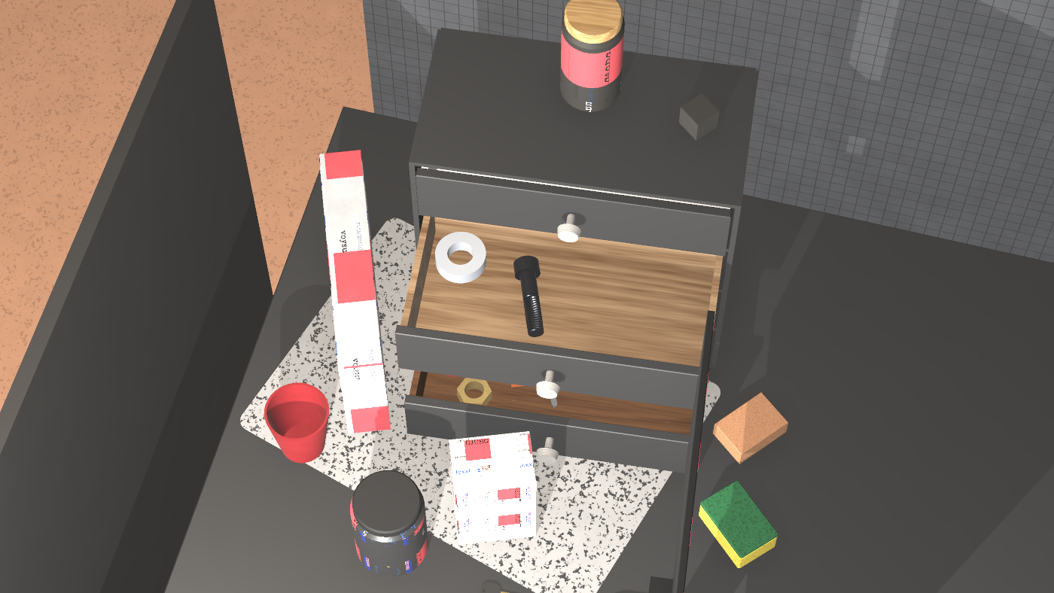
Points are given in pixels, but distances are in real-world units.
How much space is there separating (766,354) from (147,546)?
975mm

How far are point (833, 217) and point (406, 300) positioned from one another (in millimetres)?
677

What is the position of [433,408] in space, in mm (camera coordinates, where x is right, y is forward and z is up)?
(-115, 2714, -137)

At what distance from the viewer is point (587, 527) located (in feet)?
8.97

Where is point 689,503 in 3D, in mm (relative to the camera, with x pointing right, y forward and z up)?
(166, 2257, -212)

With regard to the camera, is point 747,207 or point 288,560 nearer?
point 288,560

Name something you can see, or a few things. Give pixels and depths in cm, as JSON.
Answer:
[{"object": "bolt", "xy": [530, 293], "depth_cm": 263.8}]

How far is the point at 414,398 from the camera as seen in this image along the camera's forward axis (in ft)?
8.91

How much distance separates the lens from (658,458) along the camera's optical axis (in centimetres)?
273.7

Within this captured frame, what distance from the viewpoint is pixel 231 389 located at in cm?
348.6

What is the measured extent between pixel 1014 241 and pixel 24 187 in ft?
5.88

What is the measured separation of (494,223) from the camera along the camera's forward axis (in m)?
2.60

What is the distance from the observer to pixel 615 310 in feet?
8.71

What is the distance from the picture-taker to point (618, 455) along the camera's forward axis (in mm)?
2747

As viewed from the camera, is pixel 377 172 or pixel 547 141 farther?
pixel 377 172

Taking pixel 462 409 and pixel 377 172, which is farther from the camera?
pixel 377 172

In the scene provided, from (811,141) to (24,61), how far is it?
169.1cm

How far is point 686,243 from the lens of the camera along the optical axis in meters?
2.57
